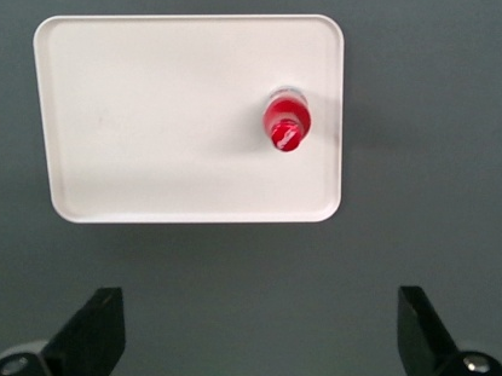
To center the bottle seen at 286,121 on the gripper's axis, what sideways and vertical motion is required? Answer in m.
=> Right: 0.009 m / up: 0.029 m.
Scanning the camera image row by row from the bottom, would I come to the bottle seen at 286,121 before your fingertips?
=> No.
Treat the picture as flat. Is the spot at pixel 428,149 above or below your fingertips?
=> Above.
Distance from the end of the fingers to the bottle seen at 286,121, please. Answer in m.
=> 0.292 m.
